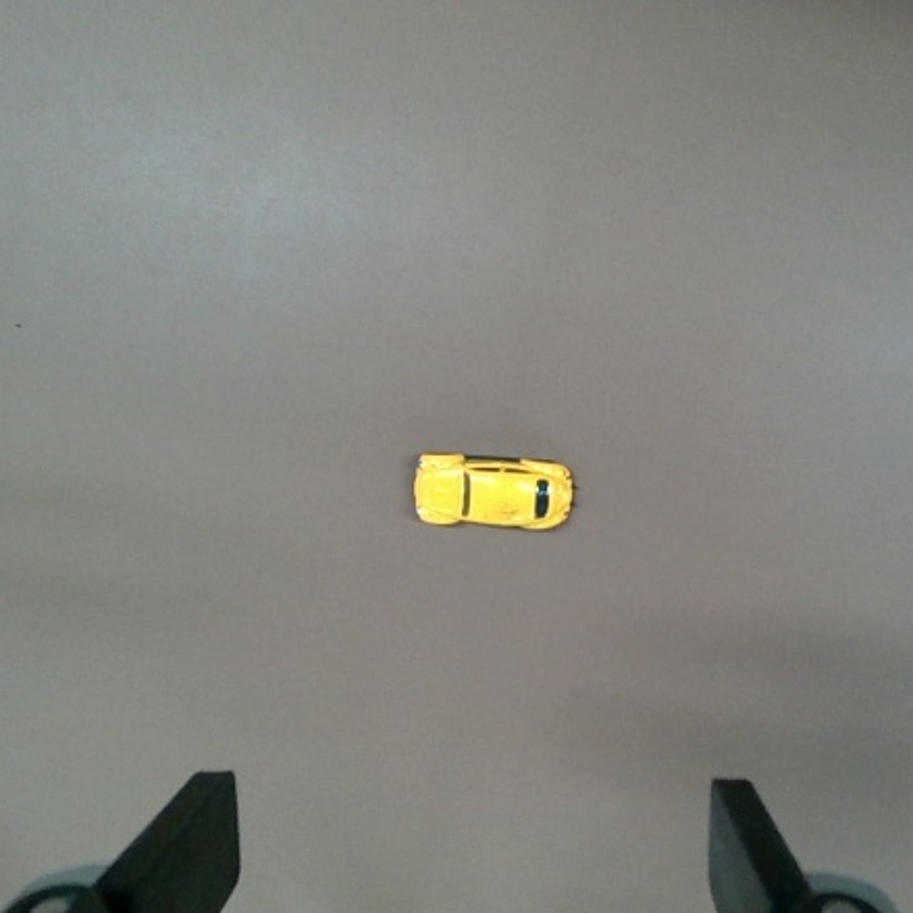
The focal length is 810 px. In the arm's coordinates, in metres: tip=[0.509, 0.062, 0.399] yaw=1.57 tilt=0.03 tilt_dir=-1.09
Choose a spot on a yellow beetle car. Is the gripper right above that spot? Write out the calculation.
Yellow beetle car: pixel (525, 493)
Where the gripper would land: (528, 518)
Gap right in the picture ~ -0.002 m
Gap up in the picture ~ 0.017 m
Picture right, in the arm's axes = (cos(yaw), sin(yaw)) = (cos(1.57), sin(1.57)) = (0.001, 1.000)
Picture up, in the arm's axes = (-sin(yaw), cos(yaw)) = (-1.000, 0.001)
Move = gap right * picture right + gap up * picture up = -0.002 * (0.001, 1.000) + 0.017 * (-1.000, 0.001) = (-0.017, -0.002) m
Goal = tip + move = (0.509, 0.062) + (-0.017, -0.002) = (0.492, 0.060) m
Length of the move = sqrt((-0.017)**2 + (-0.002)**2) = 0.017 m
Lined up (within 0.02 m)? 0.017 < 0.02, so yes
